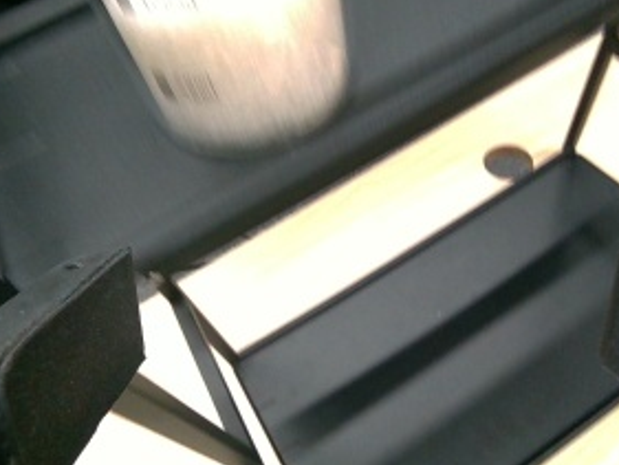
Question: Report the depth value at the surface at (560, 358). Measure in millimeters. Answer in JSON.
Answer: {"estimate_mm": 390}

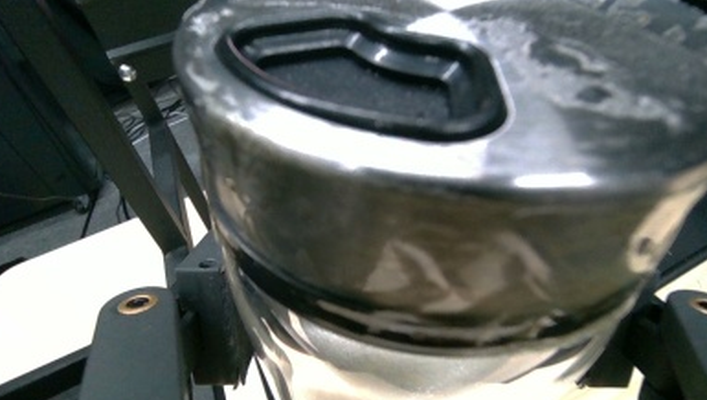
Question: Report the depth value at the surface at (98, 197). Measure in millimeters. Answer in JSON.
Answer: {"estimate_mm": 1438}

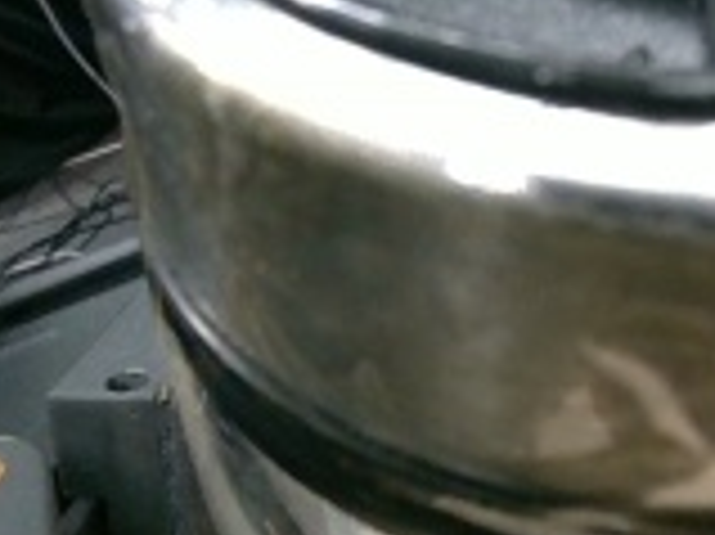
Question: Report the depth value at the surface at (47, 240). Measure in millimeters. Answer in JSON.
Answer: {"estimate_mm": 2031}

